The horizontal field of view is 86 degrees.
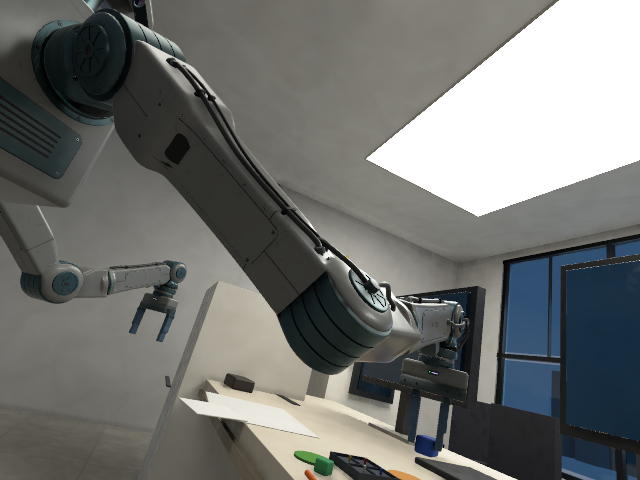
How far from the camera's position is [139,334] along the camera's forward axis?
3.590 metres

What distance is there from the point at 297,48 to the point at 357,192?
80.78 inches

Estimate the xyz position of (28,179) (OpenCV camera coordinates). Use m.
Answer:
(-0.369, -0.077, 0.437)

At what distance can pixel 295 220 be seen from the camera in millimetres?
363

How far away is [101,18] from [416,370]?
682mm

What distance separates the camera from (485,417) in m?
2.718

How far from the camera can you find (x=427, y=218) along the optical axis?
4.515 m

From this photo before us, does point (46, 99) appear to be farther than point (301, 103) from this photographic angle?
No

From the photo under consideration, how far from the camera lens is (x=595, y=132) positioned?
2596 millimetres

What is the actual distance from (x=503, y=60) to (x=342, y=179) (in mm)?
2151

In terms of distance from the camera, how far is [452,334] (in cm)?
62.1

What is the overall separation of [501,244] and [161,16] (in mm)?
4559

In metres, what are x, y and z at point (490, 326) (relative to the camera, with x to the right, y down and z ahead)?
(2.309, 1.171, 4.667)

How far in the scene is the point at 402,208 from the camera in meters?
4.433

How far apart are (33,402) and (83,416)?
0.434 metres

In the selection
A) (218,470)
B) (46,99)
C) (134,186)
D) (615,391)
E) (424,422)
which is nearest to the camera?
(46,99)

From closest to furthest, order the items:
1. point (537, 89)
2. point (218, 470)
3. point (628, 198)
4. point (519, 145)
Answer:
point (218, 470)
point (537, 89)
point (519, 145)
point (628, 198)

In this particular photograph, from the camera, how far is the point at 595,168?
2936mm

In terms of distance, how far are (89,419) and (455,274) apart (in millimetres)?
5082

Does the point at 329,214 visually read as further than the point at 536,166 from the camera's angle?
Yes

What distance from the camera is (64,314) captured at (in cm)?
337.0

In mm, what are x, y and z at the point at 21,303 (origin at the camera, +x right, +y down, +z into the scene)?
(-2819, 600, 3254)

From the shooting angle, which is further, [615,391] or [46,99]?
[615,391]
